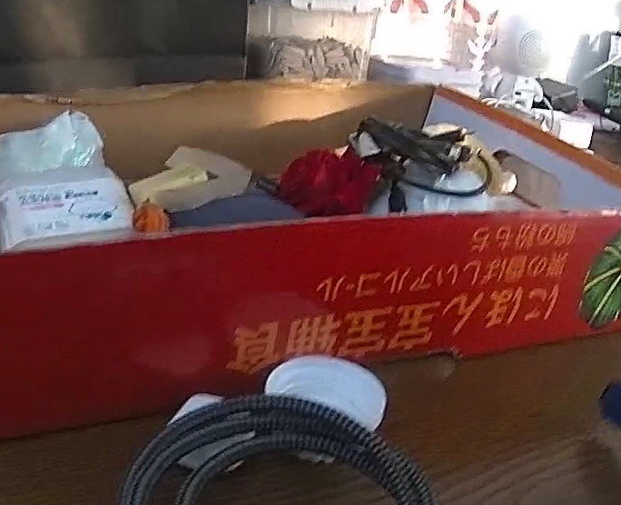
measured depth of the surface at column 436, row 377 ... 27 cm
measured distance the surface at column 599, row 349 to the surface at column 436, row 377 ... 10 cm
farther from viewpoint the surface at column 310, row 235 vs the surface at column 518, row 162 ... the surface at column 518, row 162
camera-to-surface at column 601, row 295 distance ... 30 cm
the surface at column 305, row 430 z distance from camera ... 20 cm
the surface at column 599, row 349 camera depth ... 31 cm
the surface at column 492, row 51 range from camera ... 76 cm
